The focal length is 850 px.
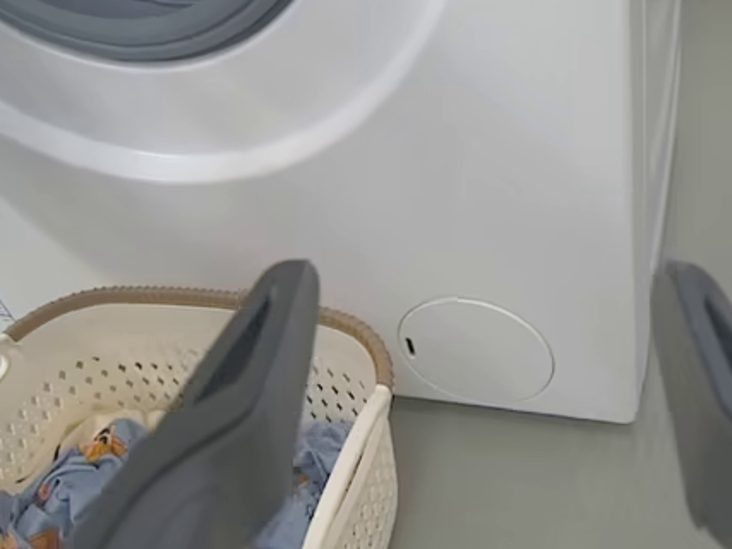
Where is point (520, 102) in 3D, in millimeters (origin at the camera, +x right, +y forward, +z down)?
(77, 418, -86)

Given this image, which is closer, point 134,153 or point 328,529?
point 328,529

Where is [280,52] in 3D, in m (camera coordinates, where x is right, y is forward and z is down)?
(-0.048, 0.471, -0.124)

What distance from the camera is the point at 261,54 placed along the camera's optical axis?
1.570 ft

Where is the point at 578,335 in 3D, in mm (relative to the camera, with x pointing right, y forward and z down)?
(130, 524, 37)

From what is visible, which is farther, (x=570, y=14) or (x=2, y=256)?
(x=2, y=256)

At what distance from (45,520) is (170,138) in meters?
0.239

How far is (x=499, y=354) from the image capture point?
0.562 metres

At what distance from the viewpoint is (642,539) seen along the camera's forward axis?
21.10 inches

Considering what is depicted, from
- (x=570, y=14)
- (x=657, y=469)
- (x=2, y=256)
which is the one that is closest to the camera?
(x=570, y=14)

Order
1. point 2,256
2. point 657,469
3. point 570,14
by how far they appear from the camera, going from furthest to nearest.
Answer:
point 2,256, point 657,469, point 570,14

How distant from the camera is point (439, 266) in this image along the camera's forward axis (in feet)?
1.714

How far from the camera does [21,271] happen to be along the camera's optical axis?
0.681m

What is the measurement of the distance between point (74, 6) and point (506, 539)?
422mm

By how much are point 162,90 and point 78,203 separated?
11.9cm

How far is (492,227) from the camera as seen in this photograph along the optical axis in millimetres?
485

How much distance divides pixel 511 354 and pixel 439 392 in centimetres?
7.5

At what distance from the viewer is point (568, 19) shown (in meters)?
0.376

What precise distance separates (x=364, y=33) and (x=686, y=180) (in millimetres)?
443

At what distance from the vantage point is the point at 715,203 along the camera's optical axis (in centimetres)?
73.8

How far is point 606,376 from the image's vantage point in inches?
21.46

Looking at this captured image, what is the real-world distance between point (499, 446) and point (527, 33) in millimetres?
319
